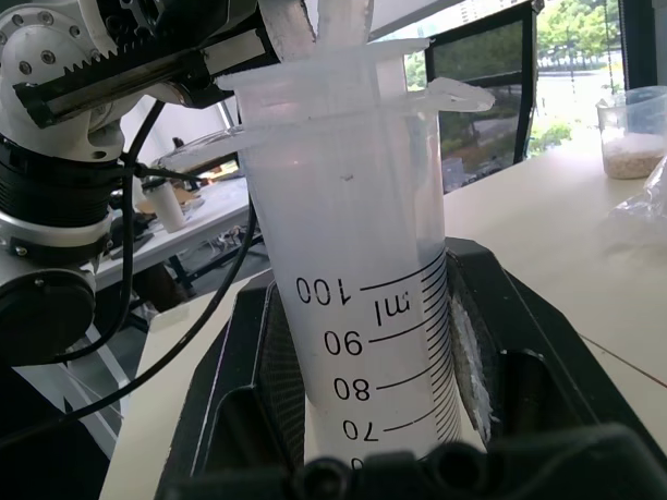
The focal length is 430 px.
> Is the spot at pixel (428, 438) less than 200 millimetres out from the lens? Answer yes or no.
Yes.
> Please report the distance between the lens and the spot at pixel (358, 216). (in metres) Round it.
Estimated at 0.07 metres.
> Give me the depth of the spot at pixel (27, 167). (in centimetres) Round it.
21 centimetres from the camera.
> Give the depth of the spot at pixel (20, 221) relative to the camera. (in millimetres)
I'd estimate 217 millimetres.
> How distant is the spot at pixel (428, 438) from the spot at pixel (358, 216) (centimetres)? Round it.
Best guess: 5 centimetres.
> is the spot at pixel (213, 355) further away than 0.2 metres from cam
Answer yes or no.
No.
